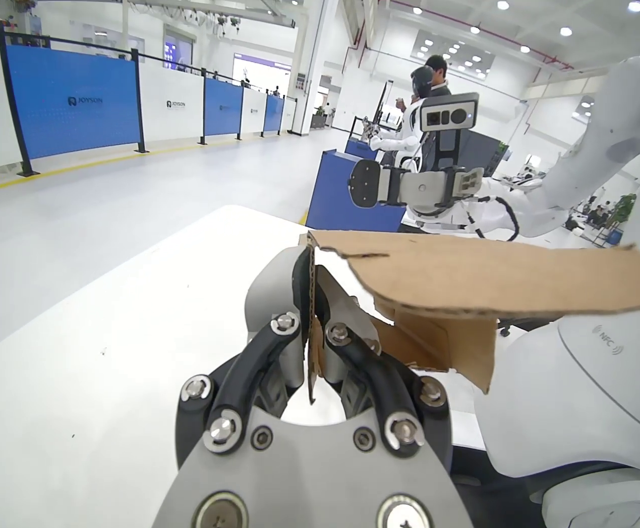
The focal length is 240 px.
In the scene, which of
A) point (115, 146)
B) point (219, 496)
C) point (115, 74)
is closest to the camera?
point (219, 496)

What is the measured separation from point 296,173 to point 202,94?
6.266ft

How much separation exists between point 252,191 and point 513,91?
7.370 metres

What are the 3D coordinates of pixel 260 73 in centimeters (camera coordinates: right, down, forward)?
(-152.5, -494.3, 613.2)

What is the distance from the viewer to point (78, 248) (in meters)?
1.401

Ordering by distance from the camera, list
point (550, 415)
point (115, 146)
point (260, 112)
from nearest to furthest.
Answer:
point (550, 415) < point (115, 146) < point (260, 112)

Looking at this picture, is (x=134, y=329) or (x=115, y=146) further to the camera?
(x=115, y=146)

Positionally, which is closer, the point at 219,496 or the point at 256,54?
the point at 219,496

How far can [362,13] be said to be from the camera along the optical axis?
607.1 centimetres

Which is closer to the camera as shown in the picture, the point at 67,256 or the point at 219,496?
the point at 219,496

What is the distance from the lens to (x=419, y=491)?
48mm

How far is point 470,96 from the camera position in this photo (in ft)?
0.923

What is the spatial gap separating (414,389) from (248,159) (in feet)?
15.075

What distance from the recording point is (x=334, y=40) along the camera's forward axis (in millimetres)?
6321

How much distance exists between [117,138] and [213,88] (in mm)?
1964

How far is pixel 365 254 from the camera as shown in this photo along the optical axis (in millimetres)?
89

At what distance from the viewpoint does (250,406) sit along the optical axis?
6.4cm

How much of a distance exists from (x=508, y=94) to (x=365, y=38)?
395.5 cm

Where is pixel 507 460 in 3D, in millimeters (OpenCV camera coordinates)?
(260, 270, 307)

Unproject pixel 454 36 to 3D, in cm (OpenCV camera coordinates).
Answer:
(333.3, -565.0, 576.8)

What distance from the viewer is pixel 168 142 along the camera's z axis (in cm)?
359.7

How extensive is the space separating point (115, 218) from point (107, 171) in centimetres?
107.3

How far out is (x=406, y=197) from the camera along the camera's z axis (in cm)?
31.8
